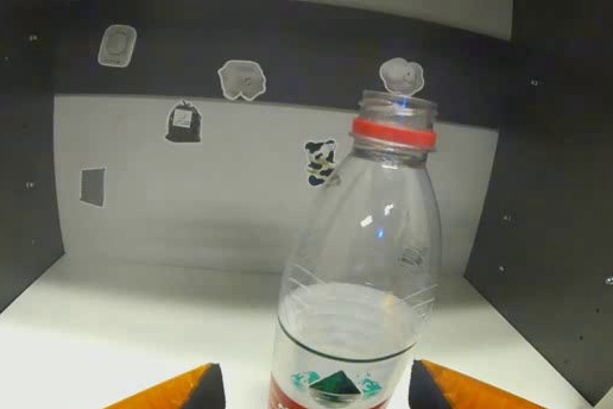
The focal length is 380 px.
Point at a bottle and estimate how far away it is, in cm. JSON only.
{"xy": [354, 289], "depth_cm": 12.4}
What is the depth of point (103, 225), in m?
0.367
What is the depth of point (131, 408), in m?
0.094
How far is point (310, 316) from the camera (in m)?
0.128
